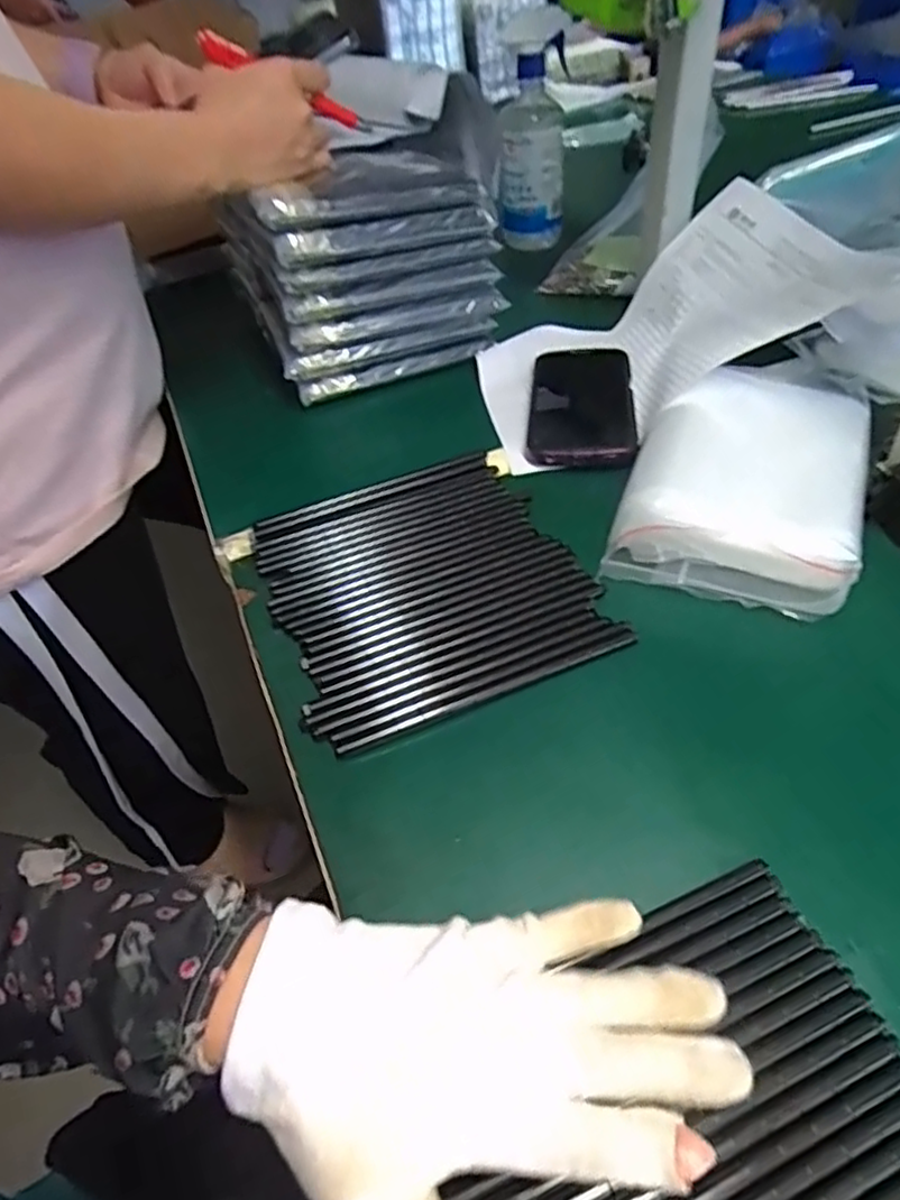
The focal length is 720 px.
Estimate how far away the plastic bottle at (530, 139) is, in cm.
78.1
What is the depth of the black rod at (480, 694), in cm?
38.2
